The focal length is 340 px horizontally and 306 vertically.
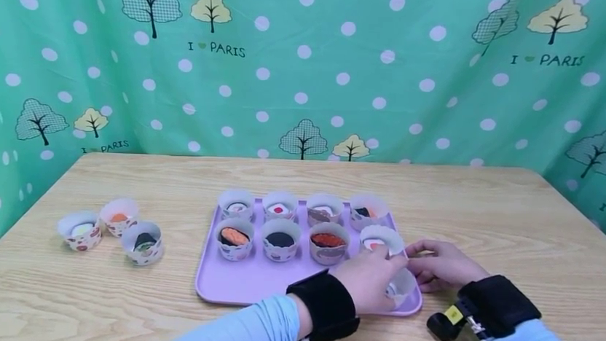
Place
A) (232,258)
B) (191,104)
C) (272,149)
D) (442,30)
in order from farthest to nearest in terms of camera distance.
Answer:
(272,149) > (191,104) > (442,30) > (232,258)

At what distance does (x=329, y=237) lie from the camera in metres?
0.529

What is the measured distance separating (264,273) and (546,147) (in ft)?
2.089

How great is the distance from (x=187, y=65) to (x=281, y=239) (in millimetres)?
402

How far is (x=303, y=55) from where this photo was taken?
628mm

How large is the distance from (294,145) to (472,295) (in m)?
0.436

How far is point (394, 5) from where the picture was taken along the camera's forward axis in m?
0.590

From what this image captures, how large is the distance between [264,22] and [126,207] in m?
0.431

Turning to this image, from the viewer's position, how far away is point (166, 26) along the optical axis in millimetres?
580

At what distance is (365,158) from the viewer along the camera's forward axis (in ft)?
2.525

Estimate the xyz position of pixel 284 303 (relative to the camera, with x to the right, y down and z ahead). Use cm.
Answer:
(-2.0, 14.4, 34.9)

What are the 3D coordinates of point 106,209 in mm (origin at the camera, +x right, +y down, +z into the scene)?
(-330, 73, 540)

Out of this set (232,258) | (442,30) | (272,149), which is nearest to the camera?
(232,258)

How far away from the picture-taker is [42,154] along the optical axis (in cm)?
68.6

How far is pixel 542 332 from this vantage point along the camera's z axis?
1.273 feet

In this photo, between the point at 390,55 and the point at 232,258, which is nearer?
the point at 232,258

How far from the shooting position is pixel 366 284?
0.387 meters

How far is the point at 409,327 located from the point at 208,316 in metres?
0.257

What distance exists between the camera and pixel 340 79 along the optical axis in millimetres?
662

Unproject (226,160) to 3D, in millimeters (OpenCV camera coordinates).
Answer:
(-172, -24, 740)

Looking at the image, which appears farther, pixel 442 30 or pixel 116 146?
pixel 116 146

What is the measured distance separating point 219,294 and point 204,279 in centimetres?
3.7
